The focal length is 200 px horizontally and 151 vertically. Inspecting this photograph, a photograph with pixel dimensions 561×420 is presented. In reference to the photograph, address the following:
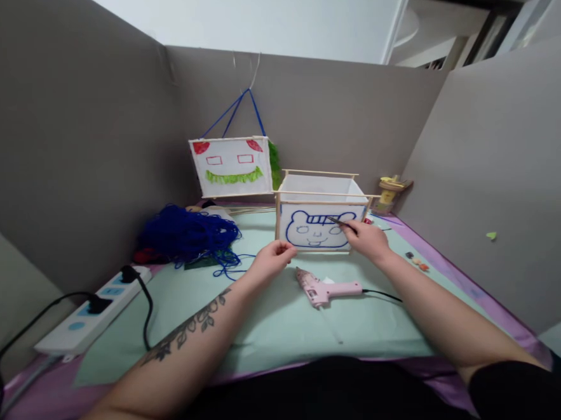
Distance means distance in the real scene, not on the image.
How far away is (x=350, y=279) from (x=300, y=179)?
1.228ft

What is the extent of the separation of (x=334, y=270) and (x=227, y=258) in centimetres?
25.4

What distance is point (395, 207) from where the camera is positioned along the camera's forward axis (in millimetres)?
738

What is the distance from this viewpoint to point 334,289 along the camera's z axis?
15.39 inches

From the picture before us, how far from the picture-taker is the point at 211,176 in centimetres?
53.8

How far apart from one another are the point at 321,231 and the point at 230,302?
10.26 inches

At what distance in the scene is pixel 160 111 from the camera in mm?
580

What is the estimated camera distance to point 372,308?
14.70 inches

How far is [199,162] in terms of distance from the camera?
1.719 ft

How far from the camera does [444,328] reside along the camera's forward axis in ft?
0.903

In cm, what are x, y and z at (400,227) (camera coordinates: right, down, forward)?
(42.8, 8.0, 67.9)

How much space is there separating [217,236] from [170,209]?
0.471 feet

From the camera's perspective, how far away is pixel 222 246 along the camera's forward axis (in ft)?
1.685

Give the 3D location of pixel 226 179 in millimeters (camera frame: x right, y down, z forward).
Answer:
(-141, -108, 543)

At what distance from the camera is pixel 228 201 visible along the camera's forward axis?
82.1 cm

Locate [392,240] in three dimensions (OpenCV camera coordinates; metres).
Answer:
(0.348, 0.126, 0.597)
